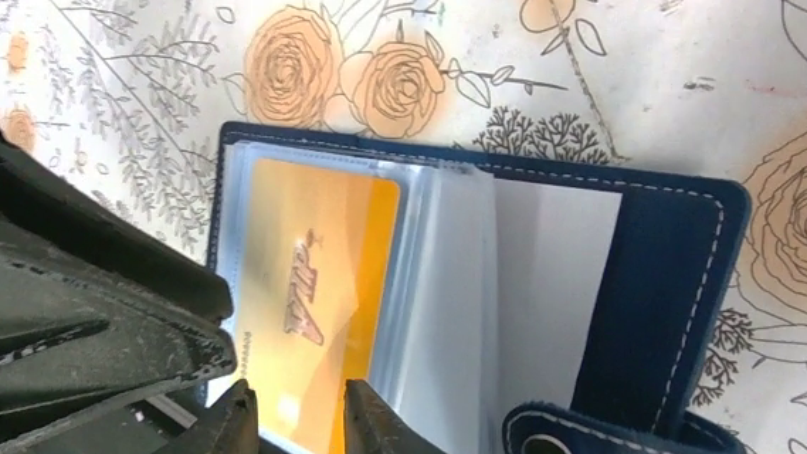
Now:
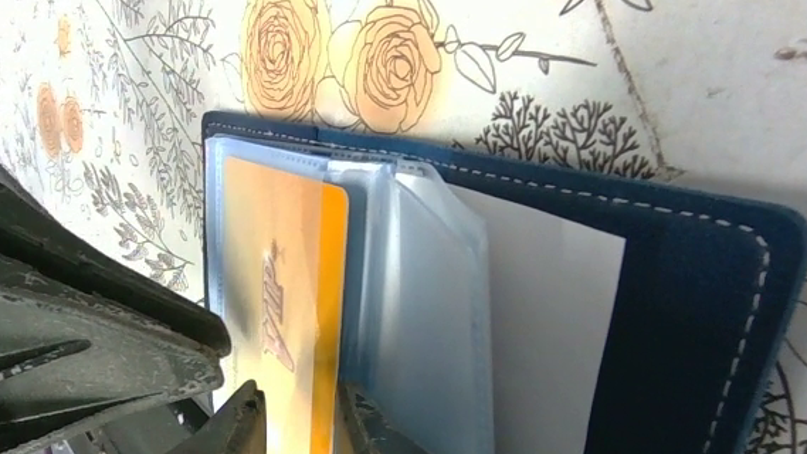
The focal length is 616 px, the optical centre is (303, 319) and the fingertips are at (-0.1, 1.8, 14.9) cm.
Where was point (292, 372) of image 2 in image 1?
[321, 346]
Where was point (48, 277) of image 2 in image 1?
[69, 253]
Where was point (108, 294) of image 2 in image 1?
[130, 274]
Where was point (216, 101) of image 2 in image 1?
[215, 113]
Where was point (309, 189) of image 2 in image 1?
[358, 183]
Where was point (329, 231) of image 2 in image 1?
[377, 218]
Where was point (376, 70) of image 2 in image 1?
[385, 89]
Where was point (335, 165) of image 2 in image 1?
[383, 164]
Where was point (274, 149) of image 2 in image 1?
[314, 152]
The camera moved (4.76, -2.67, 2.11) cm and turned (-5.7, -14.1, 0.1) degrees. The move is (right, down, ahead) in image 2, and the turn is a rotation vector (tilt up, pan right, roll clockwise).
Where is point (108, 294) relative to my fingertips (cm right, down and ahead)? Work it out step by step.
Same point in image 1: (130, 274)
Lens distortion: small
With the camera's turn undone = (130, 274) rotated by (5.7, 14.1, -0.1) degrees = (285, 214)
Shift in x = 285 − 108 = 177 px
Pixels from centre = 285 − 303 = -18 px
Depth = (focal length × move right − pixels from centre × move ahead) / shift = (616 × 4.76 − (-18) × 2.11) / 177 = (2932.16 − (-37.98)) / 177 = 2970.14 / 177 = 16.8 cm
Right of the camera = (x − centre x) × depth / focal length = (108 − 303) × 16.8 / 616 = -5.3 cm
Down from the camera = (y − centre y) × depth / focal length = (294 − 319) × 16.8 / 616 = -0.7 cm
Offset = (right, down, depth) − fingertips = (-5.3, -0.7, 16.8) − (-0.1, 1.8, 14.9) = (-5.2, -2.5, 1.9) cm
If I closed now, would that point be between the fingertips? no
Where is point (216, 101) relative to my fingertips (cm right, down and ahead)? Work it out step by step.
Same point in image 1: (215, 113)
Lens distortion: small
With the camera's turn undone = (215, 113) rotated by (5.7, 14.1, -0.1) degrees = (367, 43)
Shift in x = 367 − 216 = 151 px
Pixels from centre = 367 − 303 = 64 px
Depth = (focal length × move right − pixels from centre × move ahead) / shift = (616 × 4.76 − 64 × 2.11) / 151 = (2932.16 − 135.04) / 151 = 2797.12 / 151 = 18.5 cm
Right of the camera = (x − centre x) × depth / focal length = (216 − 303) × 18.5 / 616 = -2.6 cm
Down from the camera = (y − centre y) × depth / focal length = (101 − 319) × 18.5 / 616 = -6.5 cm
Offset = (right, down, depth) − fingertips = (-2.6, -6.5, 18.5) − (-0.1, 1.8, 14.9) = (-2.5, -8.3, 3.6) cm
If I closed now, would that point be between the fingertips? no
